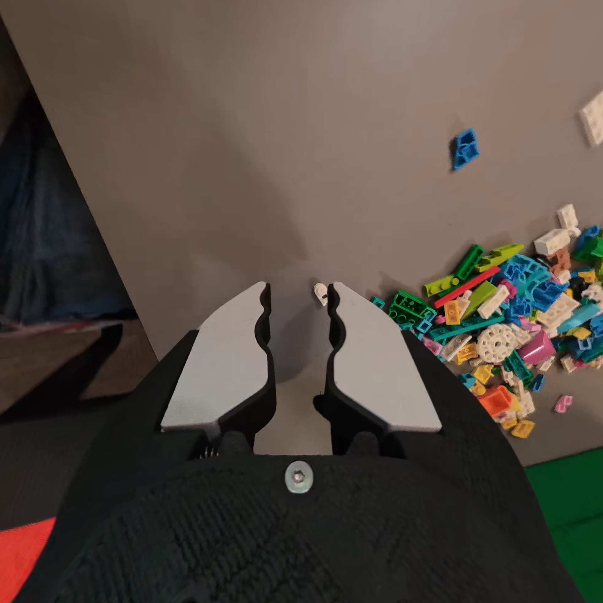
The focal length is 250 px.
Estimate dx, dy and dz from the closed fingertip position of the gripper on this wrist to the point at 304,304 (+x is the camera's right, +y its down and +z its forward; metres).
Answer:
(0.002, 0.010, 0.018)

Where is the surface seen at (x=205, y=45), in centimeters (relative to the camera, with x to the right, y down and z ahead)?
(-4.4, -11.8, 11.6)

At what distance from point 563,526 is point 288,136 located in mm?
348

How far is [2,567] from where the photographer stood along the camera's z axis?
0.553 metres

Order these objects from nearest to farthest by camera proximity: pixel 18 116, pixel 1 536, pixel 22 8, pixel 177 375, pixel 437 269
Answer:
1. pixel 177 375
2. pixel 22 8
3. pixel 437 269
4. pixel 18 116
5. pixel 1 536

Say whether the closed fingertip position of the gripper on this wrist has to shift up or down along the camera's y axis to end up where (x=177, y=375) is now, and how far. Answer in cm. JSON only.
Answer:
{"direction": "down", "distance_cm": 3.0}

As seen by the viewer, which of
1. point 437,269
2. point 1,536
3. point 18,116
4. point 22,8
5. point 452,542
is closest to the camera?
point 452,542

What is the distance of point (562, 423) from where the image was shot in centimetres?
24.1

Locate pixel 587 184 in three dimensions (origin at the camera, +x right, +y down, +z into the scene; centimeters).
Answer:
(19.0, -7.8, 16.9)

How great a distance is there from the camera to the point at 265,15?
0.116m

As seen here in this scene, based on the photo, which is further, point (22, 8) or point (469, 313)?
point (469, 313)

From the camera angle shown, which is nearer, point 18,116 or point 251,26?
point 251,26

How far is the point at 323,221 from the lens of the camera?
0.149 m

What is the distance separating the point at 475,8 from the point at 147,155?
0.182 m

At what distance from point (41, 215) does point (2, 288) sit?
8.1 centimetres

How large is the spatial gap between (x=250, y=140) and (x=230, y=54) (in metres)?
0.036

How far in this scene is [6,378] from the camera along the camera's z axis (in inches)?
33.01

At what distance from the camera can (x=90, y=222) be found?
0.222 meters

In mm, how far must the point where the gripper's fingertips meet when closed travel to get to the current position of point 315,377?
74

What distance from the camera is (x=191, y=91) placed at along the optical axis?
12.0 cm

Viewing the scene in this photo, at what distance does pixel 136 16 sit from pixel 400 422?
0.614 feet

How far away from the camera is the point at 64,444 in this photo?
0.179 metres

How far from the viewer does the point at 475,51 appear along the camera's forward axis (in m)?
0.134

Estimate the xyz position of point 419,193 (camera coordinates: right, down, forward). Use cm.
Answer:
(7.1, -6.5, 15.3)

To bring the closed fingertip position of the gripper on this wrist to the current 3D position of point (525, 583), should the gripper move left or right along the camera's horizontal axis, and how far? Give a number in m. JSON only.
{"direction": "right", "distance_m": 0.034}

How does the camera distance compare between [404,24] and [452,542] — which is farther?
[404,24]

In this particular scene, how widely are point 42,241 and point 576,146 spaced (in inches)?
15.72
